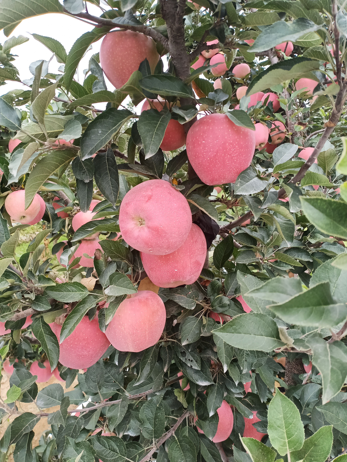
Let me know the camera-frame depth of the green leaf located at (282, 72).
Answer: 40.8cm.
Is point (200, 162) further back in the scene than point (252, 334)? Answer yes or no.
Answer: Yes.
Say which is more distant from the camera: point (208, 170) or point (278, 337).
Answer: Point (208, 170).
